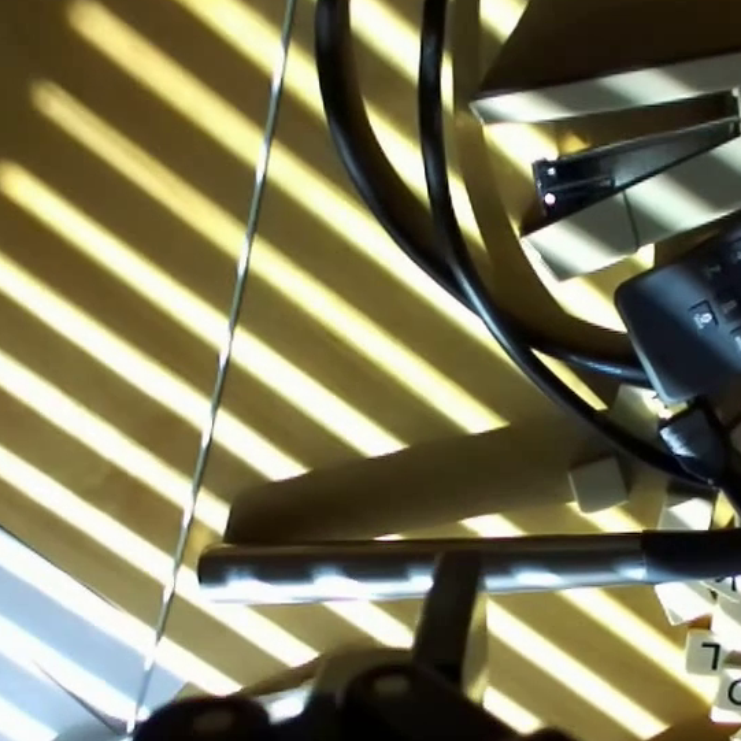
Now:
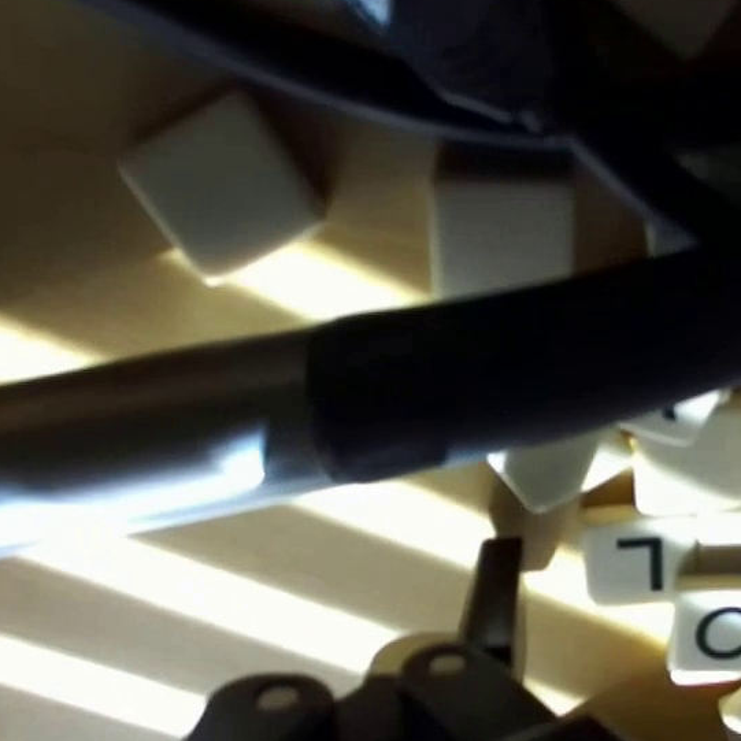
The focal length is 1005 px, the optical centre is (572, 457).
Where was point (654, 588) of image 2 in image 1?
[712, 668]
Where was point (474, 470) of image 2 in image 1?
[650, 603]
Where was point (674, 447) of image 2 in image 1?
[732, 602]
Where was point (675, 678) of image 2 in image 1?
[714, 717]
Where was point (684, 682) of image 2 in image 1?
[717, 720]
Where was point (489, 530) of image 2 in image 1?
[649, 632]
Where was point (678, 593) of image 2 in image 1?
[723, 670]
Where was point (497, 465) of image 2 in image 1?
[663, 600]
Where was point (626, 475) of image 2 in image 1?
[709, 614]
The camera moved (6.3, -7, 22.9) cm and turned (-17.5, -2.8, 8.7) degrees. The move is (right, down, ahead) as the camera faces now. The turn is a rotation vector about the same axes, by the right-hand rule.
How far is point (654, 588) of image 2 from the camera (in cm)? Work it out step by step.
Same point in image 1: (712, 668)
Lens distortion: small
Without the rotation = (712, 668) rotated by (17.5, 2.8, -8.7) degrees = (767, 332)
Disparity in y = 332 - 588 = -256 px
Pixels from centre = 332 - 457 = -125 px
Depth = (focal length · move down - pixels from centre · move ahead) / disparity = (1005 · (-7) - (-125) · 22.9) / (-256) = (-7035 - (-2862.5)) / (-256) = -4172.5 / (-256) = 16.3 cm
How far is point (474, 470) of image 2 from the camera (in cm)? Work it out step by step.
Same point in image 1: (650, 603)
Lens distortion: small
Without the rotation = (650, 603) rotated by (17.5, 2.8, -8.7) degrees = (698, 277)
Disparity in x = 698 - 474 = 224 px
Pixels from centre = 698 - 572 = 126 px
Depth = (focal length · move right - pixels from centre · move ahead) / disparity = (1005 · 6.3 - 126 · 22.9) / 224 = (6331.5 - 2885.4) / 224 = 3446.1 / 224 = 15.4 cm
